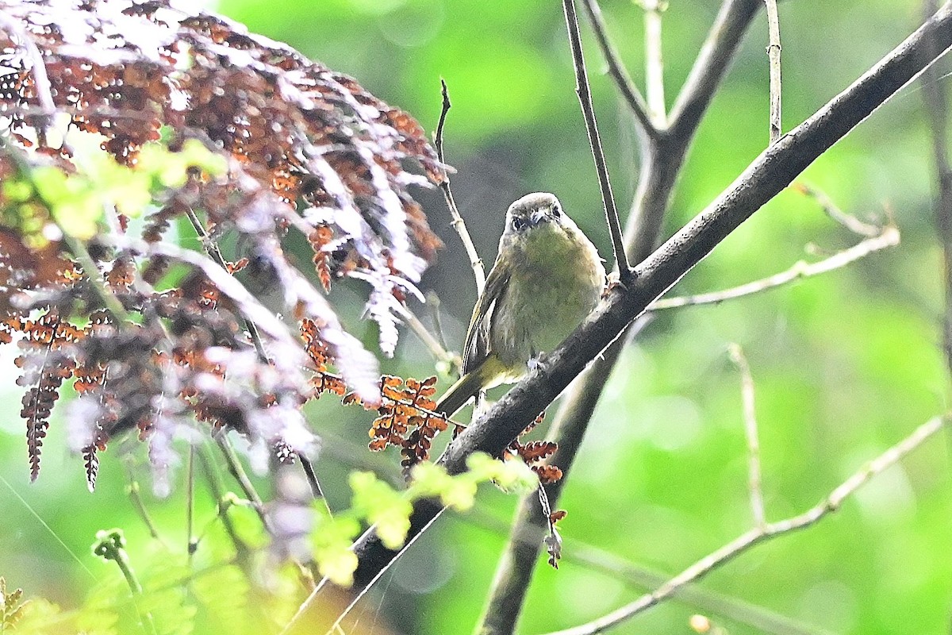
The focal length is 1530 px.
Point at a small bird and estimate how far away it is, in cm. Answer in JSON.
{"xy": [527, 297], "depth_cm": 62.7}
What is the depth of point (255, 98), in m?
0.39
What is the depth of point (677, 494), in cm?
77.5
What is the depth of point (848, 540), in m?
0.77
